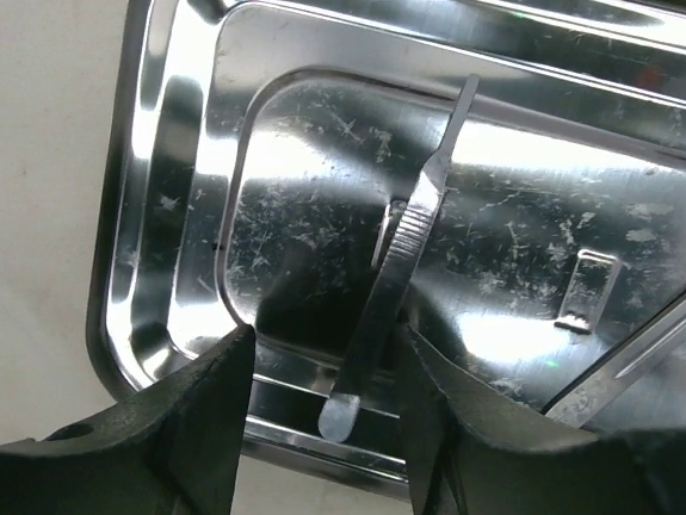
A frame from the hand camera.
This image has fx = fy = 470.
- the point at x=170, y=389 distance from lens: 9.4 cm
- depth reading for the point at x=363, y=70: 13.2 cm
- direct distance the point at x=402, y=286–the point at x=363, y=70: 6.5 cm
- camera depth of the point at x=265, y=363: 15.4 cm
- real distance the point at x=334, y=317 to the point at x=170, y=389: 6.4 cm
- dist the point at x=265, y=363 to the point at x=393, y=239: 5.9 cm
